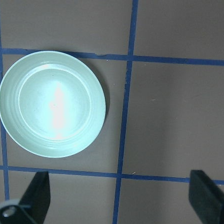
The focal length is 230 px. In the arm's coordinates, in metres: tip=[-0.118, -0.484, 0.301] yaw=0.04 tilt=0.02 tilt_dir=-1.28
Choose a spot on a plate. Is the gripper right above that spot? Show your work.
Plate: at (52, 104)
Going straight down, the gripper lands at: (110, 104)
Offset right in the image ~ -0.110 m
Offset up in the image ~ 0.003 m
Image right, in the arm's axes = (cos(yaw), sin(yaw)) = (cos(0.04), sin(0.04)) = (0.999, 0.040)
Image up, in the arm's axes = (-sin(yaw), cos(yaw)) = (-0.040, 0.999)
Move = offset right * image right + offset up * image up = -0.110 * (0.999, 0.040) + 0.003 * (-0.040, 0.999) = (-0.110, -0.001) m
New position = tip + move = (-0.118, -0.484) + (-0.110, -0.001) = (-0.228, -0.485) m
Distance to move = sqrt((-0.110)**2 + (-0.001)**2) = 0.110 m
Lined up (within 0.02 m)? 0.110 >= 0.02, so no
